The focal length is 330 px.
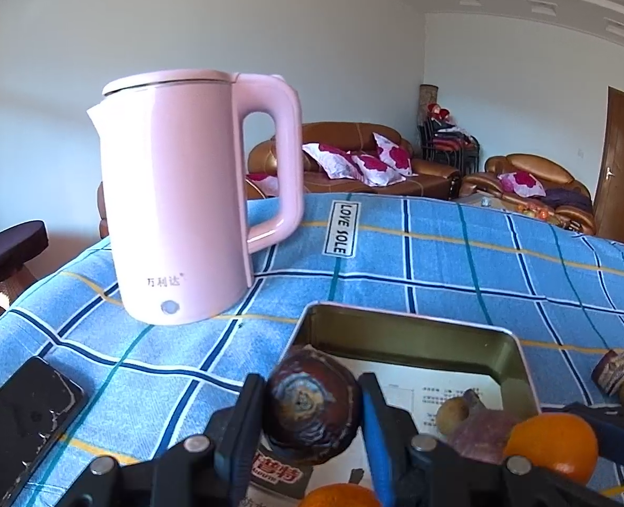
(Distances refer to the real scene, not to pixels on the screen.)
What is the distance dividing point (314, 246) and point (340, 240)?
0.103 feet

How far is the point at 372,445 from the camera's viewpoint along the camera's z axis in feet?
0.262

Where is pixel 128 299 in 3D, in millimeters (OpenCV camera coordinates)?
(-172, 37, 265)

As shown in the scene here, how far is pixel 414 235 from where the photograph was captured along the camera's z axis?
1.239 ft

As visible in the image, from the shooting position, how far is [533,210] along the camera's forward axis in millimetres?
1770

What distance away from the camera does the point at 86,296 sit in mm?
269

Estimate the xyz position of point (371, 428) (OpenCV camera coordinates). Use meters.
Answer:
(0.018, 0.053, 0.086)

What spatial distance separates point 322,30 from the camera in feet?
8.510

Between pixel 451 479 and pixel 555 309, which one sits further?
pixel 555 309

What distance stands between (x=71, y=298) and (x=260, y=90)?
267mm

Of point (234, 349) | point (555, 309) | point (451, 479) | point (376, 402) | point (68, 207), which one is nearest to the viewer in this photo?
point (451, 479)

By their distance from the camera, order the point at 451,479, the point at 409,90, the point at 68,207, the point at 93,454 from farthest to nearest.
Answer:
the point at 409,90 > the point at 68,207 > the point at 93,454 > the point at 451,479

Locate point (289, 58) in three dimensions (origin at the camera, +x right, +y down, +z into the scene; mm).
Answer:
(-190, -1736, 2471)

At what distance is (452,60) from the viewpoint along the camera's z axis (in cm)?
360.7

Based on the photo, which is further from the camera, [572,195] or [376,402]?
[572,195]

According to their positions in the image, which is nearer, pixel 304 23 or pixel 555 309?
pixel 555 309

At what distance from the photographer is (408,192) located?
252.1 cm

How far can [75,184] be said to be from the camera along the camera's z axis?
5.272 ft

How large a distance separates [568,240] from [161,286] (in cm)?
52.7

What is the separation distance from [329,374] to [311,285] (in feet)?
0.711

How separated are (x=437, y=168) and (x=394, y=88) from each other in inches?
48.38

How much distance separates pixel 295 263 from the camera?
1.162 ft

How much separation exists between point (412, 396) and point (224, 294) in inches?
7.28
